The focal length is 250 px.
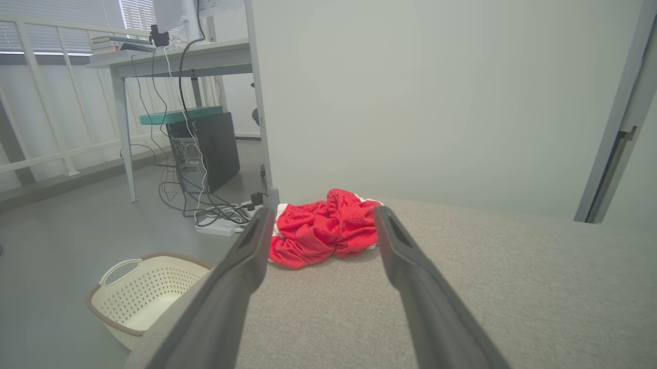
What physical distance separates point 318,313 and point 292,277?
0.221 feet

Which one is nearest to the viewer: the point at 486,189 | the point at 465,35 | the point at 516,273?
the point at 516,273

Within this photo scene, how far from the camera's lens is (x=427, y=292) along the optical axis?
0.066 meters

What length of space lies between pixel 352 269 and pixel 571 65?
695 millimetres

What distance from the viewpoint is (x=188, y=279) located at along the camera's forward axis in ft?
2.381

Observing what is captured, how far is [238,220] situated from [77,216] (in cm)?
99.9

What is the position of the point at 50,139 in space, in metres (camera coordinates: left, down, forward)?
(1.698, -0.245, 1.474)

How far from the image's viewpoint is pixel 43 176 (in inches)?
64.42

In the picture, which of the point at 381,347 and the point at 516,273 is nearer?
the point at 381,347

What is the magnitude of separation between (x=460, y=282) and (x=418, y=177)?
20.42 inches

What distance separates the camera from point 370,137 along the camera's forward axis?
0.787m

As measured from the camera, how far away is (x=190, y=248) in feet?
3.752

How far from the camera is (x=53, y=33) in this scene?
160.6cm

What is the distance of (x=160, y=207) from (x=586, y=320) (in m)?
1.814

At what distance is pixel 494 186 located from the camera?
707mm

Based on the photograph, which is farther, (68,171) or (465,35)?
(68,171)

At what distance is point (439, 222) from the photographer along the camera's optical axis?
1.383 feet

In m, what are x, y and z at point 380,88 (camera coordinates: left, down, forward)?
(-0.151, -0.259, 0.730)

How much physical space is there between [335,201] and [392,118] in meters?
0.443

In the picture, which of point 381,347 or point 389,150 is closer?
point 381,347

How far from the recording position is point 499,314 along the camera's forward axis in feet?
0.808

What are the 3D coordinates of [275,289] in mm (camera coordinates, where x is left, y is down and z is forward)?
(63, 133, 305)

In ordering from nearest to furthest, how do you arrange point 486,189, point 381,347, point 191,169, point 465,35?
1. point 381,347
2. point 465,35
3. point 486,189
4. point 191,169
